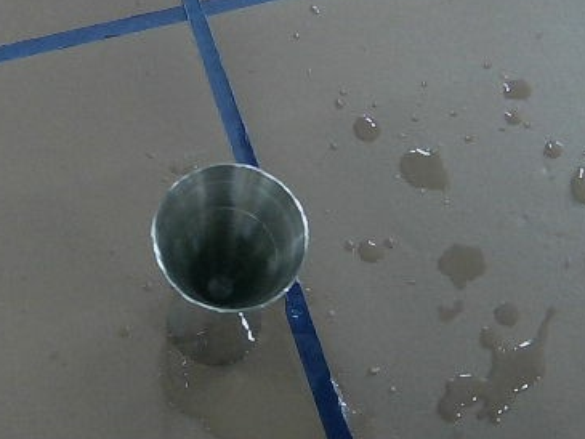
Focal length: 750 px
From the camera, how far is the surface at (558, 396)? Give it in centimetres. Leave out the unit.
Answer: 34.4
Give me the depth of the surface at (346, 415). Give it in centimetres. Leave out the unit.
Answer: 32.9
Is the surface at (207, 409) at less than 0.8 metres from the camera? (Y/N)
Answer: Y
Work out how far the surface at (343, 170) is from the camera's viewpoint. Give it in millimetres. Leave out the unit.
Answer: 368
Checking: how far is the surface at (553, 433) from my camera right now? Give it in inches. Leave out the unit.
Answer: 13.3
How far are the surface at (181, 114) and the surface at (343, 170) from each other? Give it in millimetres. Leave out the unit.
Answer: 85
